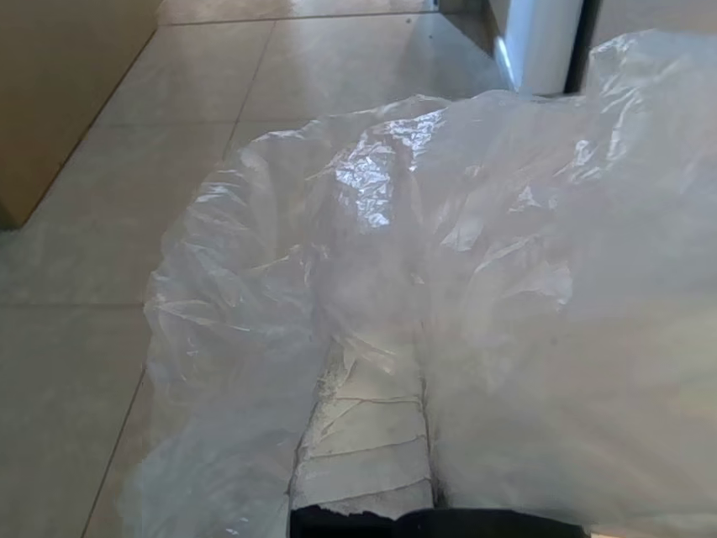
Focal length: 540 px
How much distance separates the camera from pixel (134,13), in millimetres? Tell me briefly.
Pixel (134,13) lies at roughly 1703 mm from the camera.
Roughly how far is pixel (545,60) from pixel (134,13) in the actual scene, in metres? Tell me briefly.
A string stretched from pixel (545,60) to pixel (134,13) would measure 1.259 m.
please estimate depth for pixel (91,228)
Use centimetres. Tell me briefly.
The depth of pixel (91,228) is 118.1 cm.
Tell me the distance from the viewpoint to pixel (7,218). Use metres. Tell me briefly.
Measured from the camera, pixel (7,218) is 1.169 m away.
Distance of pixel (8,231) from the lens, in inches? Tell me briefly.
In this image, the depth of pixel (8,231) is roughly 46.9 in.
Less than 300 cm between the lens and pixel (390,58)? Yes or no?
yes
